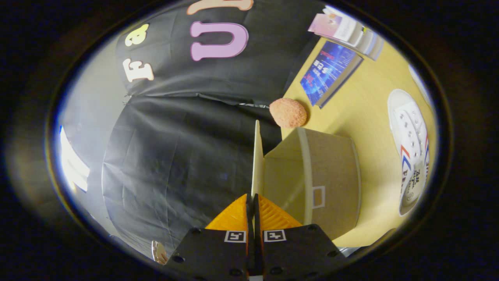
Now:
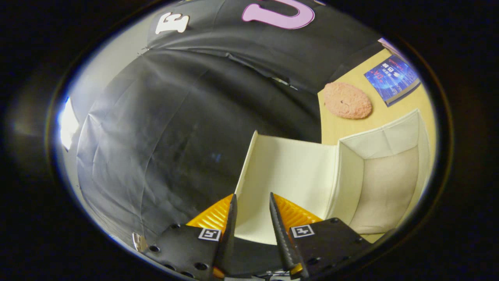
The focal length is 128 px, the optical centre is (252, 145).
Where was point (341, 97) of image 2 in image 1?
[279, 115]
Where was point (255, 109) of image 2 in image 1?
[229, 136]
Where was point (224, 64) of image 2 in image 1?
[197, 105]
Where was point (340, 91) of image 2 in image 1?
[278, 109]
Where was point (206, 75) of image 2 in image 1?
[186, 117]
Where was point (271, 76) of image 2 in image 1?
[237, 103]
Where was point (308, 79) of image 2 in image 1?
[267, 96]
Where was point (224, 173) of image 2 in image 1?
[219, 188]
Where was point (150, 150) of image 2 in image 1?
[165, 182]
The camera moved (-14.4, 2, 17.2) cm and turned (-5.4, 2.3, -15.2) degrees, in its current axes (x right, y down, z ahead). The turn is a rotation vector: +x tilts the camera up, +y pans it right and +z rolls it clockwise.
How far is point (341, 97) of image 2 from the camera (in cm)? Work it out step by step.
Match in image 1: (279, 115)
Lens distortion: too large to triangulate
Depth by eye ~ 29.5 cm
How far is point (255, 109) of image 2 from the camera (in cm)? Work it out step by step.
Match in image 1: (229, 136)
Lens distortion: too large to triangulate
Depth by eye ~ 52.8 cm
